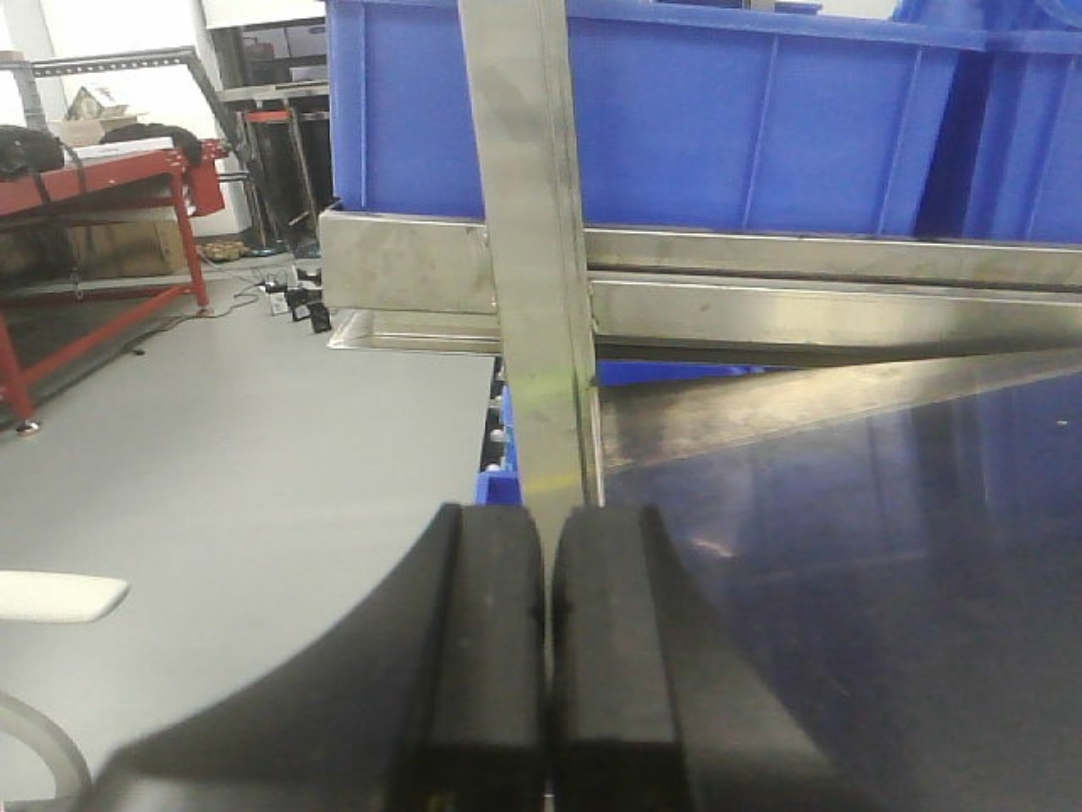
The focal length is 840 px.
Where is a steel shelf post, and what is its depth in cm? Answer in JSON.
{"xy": [538, 254], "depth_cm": 55.5}
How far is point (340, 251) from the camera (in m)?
0.596
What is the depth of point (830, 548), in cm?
36.6
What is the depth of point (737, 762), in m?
0.066
